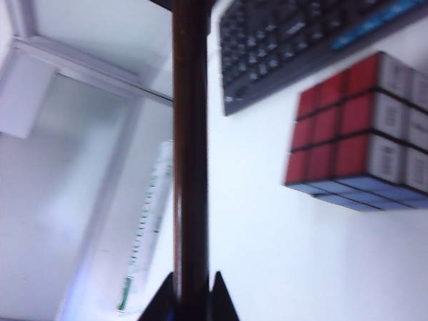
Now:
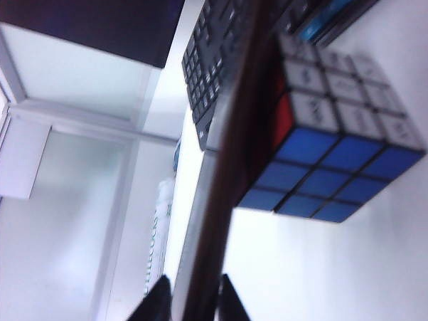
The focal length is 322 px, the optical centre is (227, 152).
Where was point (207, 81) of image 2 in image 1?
[249, 45]
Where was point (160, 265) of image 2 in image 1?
[155, 222]
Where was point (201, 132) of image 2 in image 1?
[229, 97]
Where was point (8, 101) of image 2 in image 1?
[16, 35]
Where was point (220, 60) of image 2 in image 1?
[271, 25]
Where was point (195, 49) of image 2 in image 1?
[239, 10]
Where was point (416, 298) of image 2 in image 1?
out of view
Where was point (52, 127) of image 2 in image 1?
[57, 69]
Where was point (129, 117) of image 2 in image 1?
[138, 72]
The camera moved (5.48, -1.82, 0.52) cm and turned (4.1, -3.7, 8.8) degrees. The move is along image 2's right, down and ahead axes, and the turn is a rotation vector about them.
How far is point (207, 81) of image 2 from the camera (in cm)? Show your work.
Same point in image 1: (249, 45)
Lens distortion: small
Corrected for the turn = (249, 45) rotated by (-4.1, 3.7, -8.8) degrees = (255, 66)
Parallax in x = 255 − 207 = 48 px
Pixels from centre = 255 − 227 = 28 px
Depth = (focal length × move right − pixels from centre × move ahead) ÷ parallax = (322 × 5.48 − 28 × 0.52) ÷ 48 = (1764.56 − 14.56) ÷ 48 = 1750 ÷ 48 = 36.5 cm
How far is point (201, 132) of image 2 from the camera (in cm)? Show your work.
Same point in image 1: (229, 97)
Lens distortion: small
Corrected for the turn = (229, 97) rotated by (-4.1, 3.7, -8.8) degrees = (243, 119)
Parallax in x = 243 − 201 = 42 px
Pixels from centre = 243 − 227 = 16 px
Depth = (focal length × move right − pixels from centre × move ahead) ÷ parallax = (322 × 5.48 − 16 × 0.52) ÷ 42 = (1764.56 − 8.32) ÷ 42 = 1756.24 ÷ 42 = 41.8 cm
